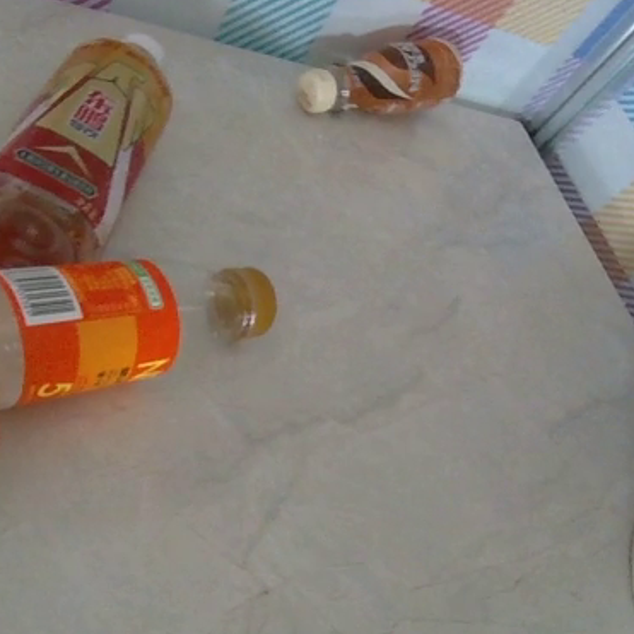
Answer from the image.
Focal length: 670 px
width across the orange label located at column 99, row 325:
7.2 cm.
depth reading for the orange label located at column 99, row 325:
28.6 cm.
